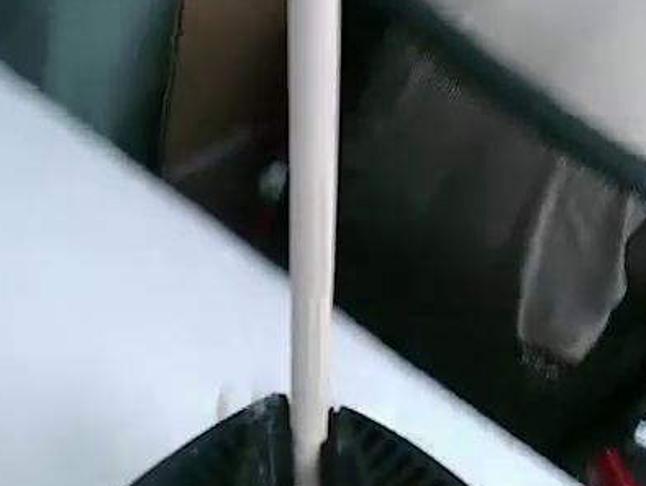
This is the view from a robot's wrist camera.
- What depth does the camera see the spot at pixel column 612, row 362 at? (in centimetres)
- It's roughly 70.9 centimetres from the lens.
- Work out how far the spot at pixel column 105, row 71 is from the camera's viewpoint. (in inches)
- Somewhere near 49.2 inches.
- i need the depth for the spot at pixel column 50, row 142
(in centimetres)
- Maybe 55.8 centimetres.
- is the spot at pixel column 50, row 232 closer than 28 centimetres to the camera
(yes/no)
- No.
